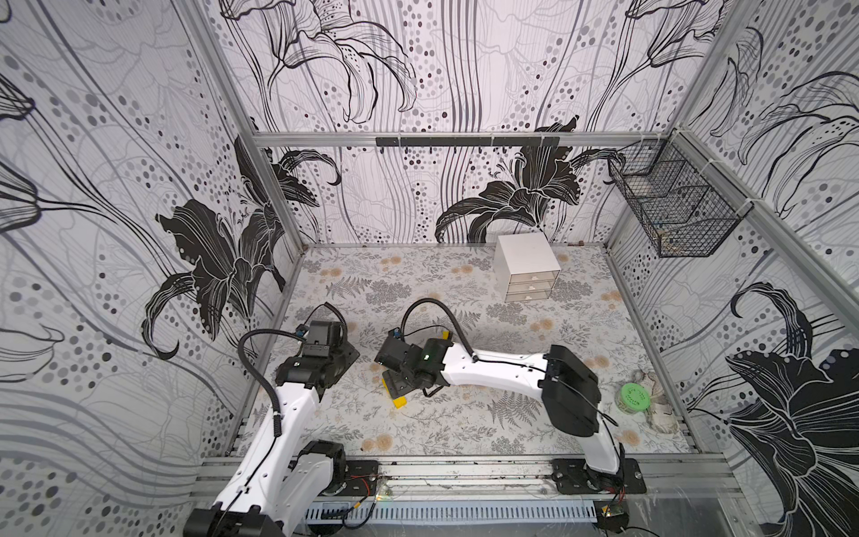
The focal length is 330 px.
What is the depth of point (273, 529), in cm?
40.6
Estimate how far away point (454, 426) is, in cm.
83.2
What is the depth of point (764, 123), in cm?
68.5
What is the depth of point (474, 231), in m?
1.238
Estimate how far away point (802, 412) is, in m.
0.613
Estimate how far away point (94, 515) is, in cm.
53.5
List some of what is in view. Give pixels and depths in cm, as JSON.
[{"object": "black wire basket", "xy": [683, 198], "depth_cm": 90.4}, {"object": "white slotted cable duct", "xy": [372, 514], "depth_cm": 71.2}, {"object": "white mini drawer cabinet", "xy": [527, 268], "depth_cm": 97.8}, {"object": "crumpled beige cloth", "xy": [661, 415], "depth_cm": 80.8}, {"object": "small electronics board", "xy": [613, 516], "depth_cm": 72.3}, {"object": "green round lid container", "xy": [631, 398], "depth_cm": 82.1}]
